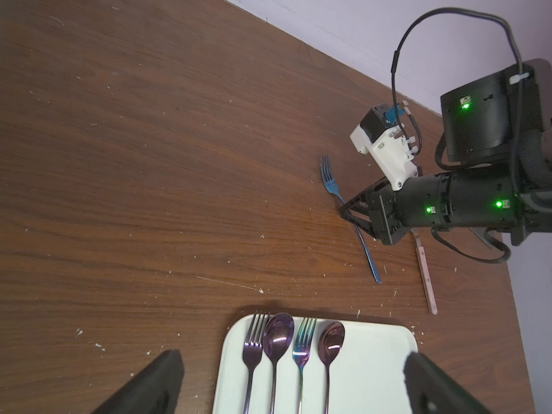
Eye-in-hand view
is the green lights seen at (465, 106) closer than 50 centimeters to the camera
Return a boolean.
true
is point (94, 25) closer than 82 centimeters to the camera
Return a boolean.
true
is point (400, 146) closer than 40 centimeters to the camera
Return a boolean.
true
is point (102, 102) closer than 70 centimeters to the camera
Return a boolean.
true
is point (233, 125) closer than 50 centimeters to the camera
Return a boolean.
true
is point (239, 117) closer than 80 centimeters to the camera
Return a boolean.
true
